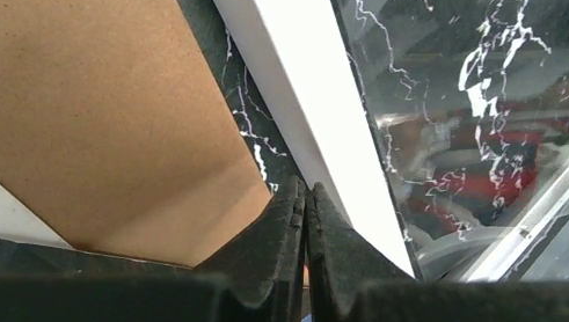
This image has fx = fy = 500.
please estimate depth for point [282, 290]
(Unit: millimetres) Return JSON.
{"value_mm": 72}
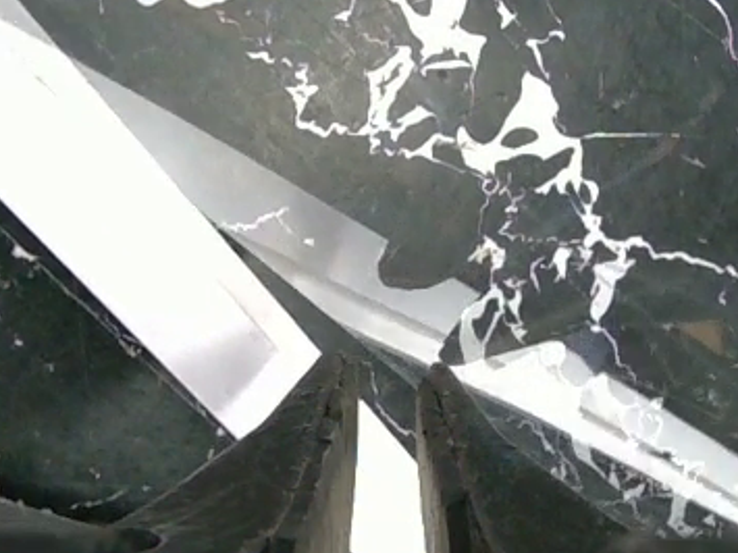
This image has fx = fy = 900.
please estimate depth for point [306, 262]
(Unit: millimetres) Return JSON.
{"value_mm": 200}
